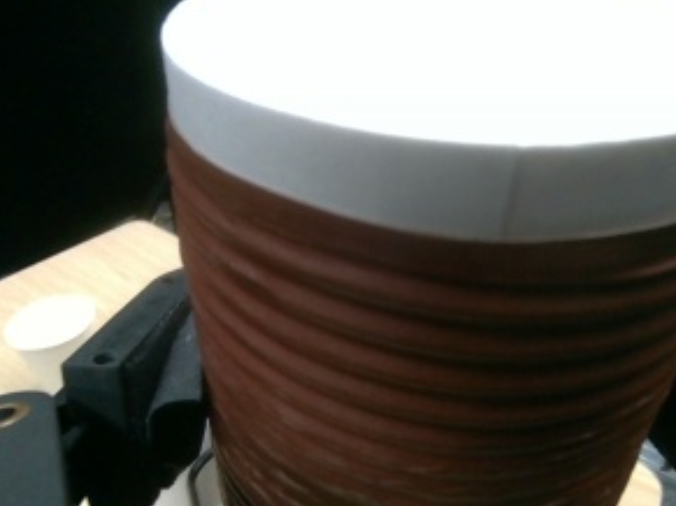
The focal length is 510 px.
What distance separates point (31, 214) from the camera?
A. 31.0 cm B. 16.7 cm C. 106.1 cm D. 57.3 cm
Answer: C.
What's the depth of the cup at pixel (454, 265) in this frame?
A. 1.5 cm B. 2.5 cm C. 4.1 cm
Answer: C.
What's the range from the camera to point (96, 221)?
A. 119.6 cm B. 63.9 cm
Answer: A.
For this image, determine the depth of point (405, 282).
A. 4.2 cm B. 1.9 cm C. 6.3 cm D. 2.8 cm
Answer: A.
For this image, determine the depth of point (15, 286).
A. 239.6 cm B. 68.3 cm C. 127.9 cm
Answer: B.
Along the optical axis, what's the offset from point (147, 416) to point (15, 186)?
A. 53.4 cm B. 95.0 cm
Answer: B.
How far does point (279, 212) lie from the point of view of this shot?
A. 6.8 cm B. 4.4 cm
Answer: B.
